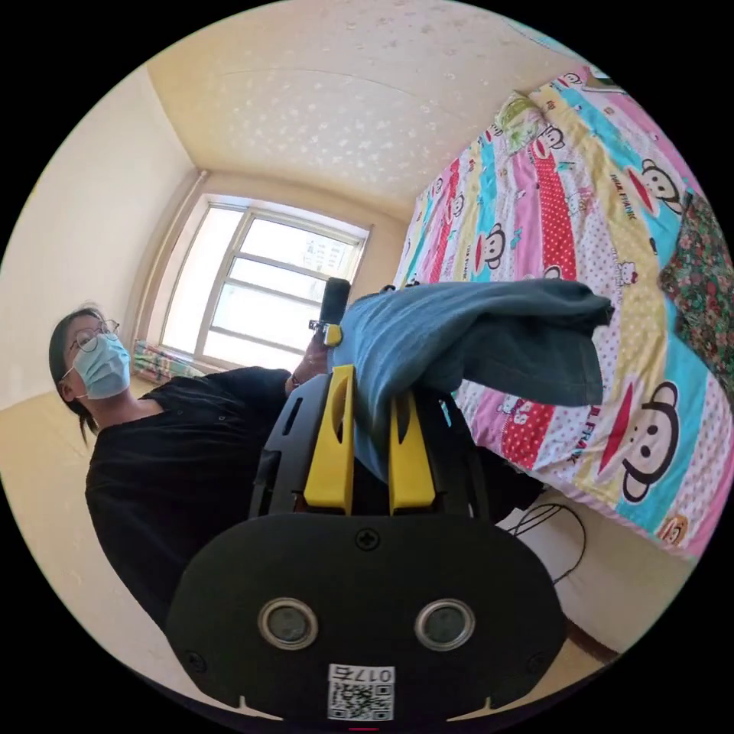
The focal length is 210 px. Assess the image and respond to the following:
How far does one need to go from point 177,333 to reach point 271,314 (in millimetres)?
1142

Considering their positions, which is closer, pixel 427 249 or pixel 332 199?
pixel 427 249

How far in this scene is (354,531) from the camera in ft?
0.150

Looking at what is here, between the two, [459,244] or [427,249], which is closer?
[459,244]

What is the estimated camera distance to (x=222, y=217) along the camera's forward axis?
163.1 cm

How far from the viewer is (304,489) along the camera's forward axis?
61 mm

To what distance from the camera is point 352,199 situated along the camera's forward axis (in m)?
1.621

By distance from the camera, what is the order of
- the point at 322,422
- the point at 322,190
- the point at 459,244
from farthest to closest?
the point at 322,190
the point at 459,244
the point at 322,422

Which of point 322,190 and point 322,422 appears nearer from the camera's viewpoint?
point 322,422

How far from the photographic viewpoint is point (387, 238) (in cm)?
175.2

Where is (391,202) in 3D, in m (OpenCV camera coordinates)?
(0.225, -1.544, 1.538)

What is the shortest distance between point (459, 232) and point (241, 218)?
7.109 feet

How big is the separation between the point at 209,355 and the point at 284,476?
2.421m

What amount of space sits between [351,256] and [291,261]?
0.597 metres

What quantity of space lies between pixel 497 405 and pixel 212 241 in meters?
2.739

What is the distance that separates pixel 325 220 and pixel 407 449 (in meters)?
2.265

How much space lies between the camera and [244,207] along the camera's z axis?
5.324ft

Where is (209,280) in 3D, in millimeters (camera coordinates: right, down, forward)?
(-1632, -979, 1738)

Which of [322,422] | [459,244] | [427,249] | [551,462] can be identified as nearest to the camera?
[322,422]

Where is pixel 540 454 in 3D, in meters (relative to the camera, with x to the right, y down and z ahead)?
(0.317, 0.143, 0.298)

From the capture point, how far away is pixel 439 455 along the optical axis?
2.81 inches

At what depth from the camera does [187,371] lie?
60.16 inches

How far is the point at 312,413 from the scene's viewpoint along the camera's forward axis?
8.7 cm
